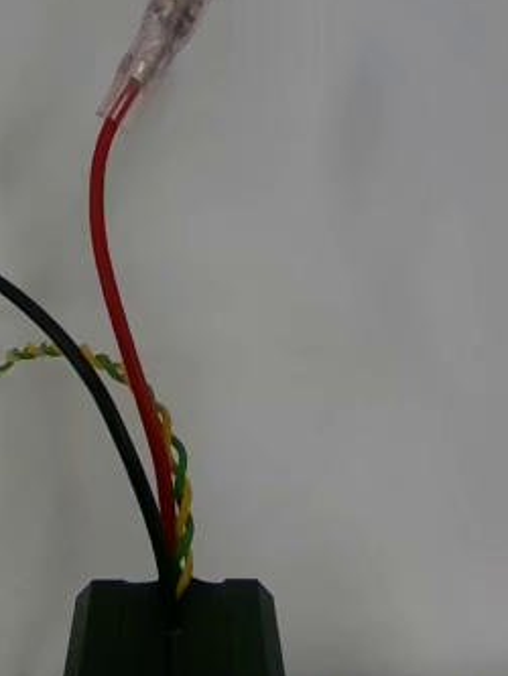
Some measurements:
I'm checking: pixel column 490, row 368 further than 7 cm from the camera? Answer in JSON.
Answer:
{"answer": true}
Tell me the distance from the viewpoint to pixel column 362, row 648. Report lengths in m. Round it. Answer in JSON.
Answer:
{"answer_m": 0.19}
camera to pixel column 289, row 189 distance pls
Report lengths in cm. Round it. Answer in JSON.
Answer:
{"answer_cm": 15}
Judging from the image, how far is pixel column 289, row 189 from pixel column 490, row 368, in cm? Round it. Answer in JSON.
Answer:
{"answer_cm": 5}
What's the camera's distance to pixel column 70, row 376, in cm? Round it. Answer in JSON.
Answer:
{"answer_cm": 16}
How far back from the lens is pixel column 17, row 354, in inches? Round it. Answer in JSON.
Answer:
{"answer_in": 6}
